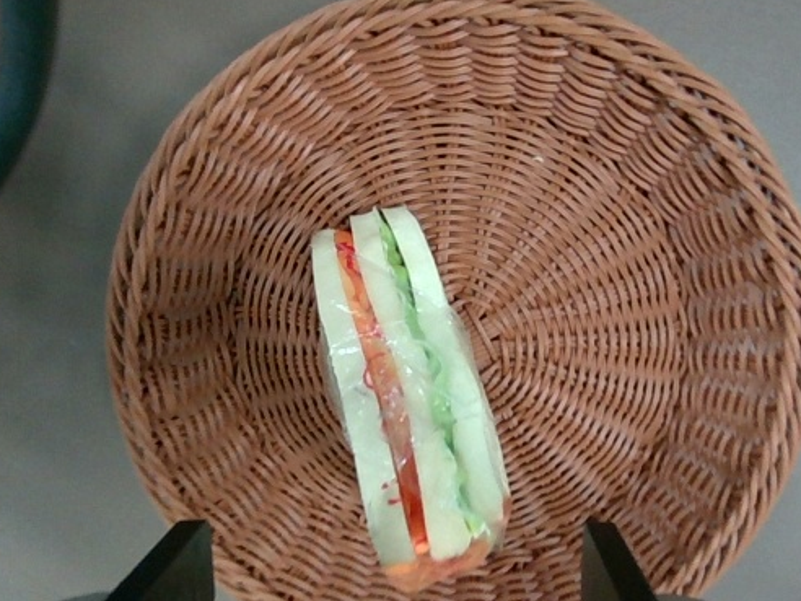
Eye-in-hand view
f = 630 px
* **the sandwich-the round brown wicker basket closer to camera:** the sandwich
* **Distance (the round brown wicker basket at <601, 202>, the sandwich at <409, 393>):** 13 cm
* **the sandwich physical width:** 5 cm
